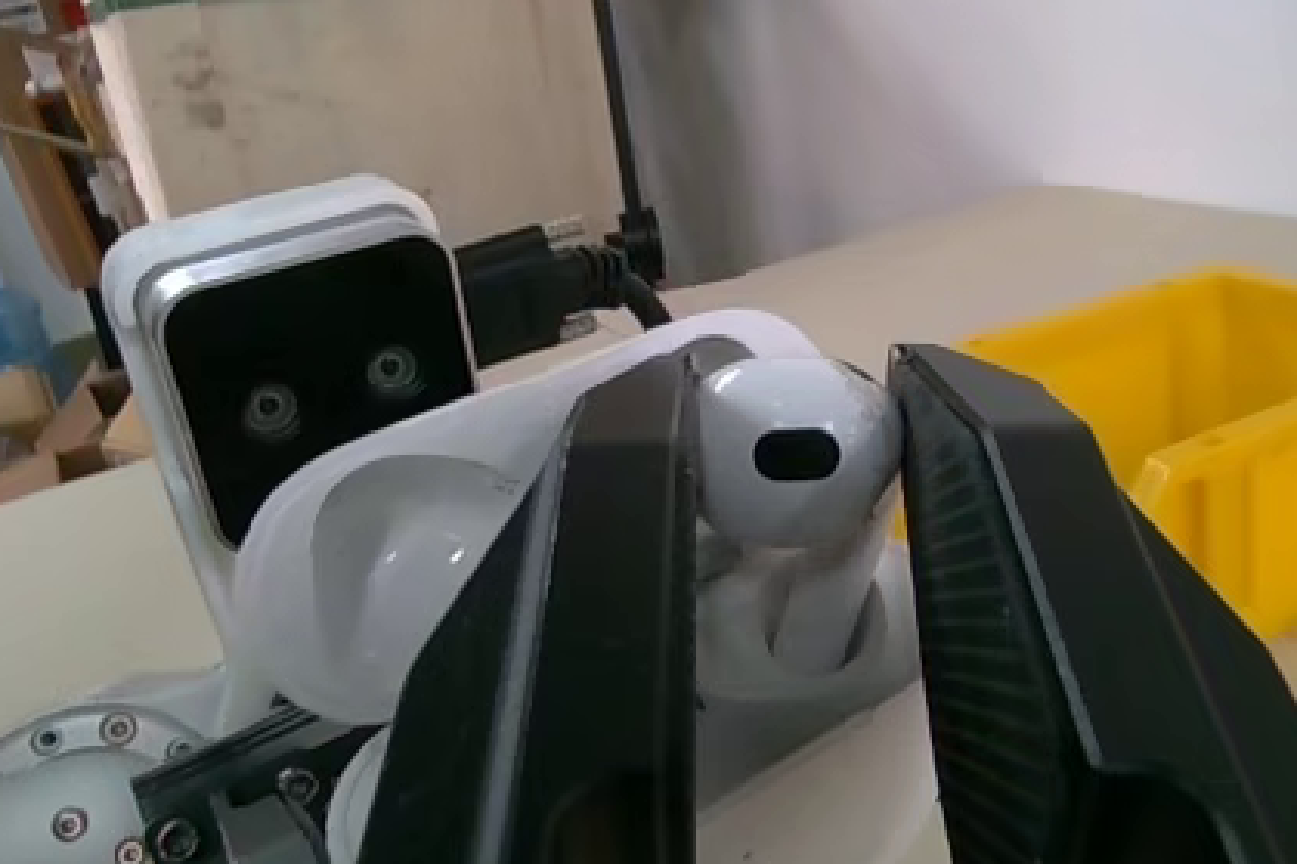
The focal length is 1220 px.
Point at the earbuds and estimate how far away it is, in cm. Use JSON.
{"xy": [797, 453], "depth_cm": 9.1}
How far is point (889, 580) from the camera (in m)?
0.102
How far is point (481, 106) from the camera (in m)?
1.023
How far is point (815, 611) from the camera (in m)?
0.098
